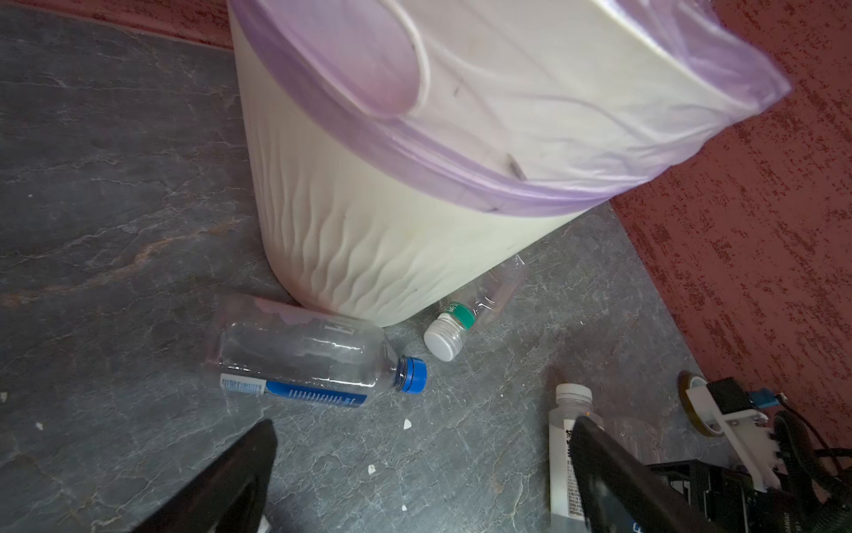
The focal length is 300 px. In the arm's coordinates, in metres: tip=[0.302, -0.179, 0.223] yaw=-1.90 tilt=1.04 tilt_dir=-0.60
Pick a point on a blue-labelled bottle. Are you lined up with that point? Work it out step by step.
Blue-labelled bottle: at (276, 348)
Spot straight below the gripper: (318, 445)
Gap right in the image ~ -0.048 m
Gap up in the image ~ 0.058 m
Image right, in the arm's axes = (cos(yaw), sin(yaw)) = (cos(-1.90), sin(-1.90)) = (-0.323, -0.946)
Image up, in the arm's axes = (-sin(yaw), cos(yaw)) = (0.946, -0.323)
Move = gap right * image right + gap up * image up = -0.048 * (-0.323, -0.946) + 0.058 * (0.946, -0.323) = (0.070, 0.027) m
New position = tip + move = (0.302, -0.179) + (0.070, 0.027) = (0.372, -0.152) m
Length of the move = sqrt(0.070**2 + 0.027**2) = 0.075 m
Lined up (within 0.02 m)? 0.075 >= 0.02, so no
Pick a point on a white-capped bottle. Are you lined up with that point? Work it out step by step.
White-capped bottle: at (572, 395)
Spot straight below the gripper: (318, 445)
Gap right in the image ~ 0.275 m
Gap up in the image ~ 0.045 m
Image right, in the arm's axes = (cos(yaw), sin(yaw)) = (cos(-1.90), sin(-1.90)) = (-0.323, -0.946)
Image up, in the arm's axes = (-sin(yaw), cos(yaw)) = (0.946, -0.323)
Move = gap right * image right + gap up * image up = 0.275 * (-0.323, -0.946) + 0.045 * (0.946, -0.323) = (-0.046, -0.275) m
New position = tip + move = (0.302, -0.179) + (-0.046, -0.275) = (0.256, -0.454) m
Length of the move = sqrt((-0.046)**2 + (-0.275)**2) = 0.279 m
Lined up (within 0.02 m)? 0.279 >= 0.02, so no
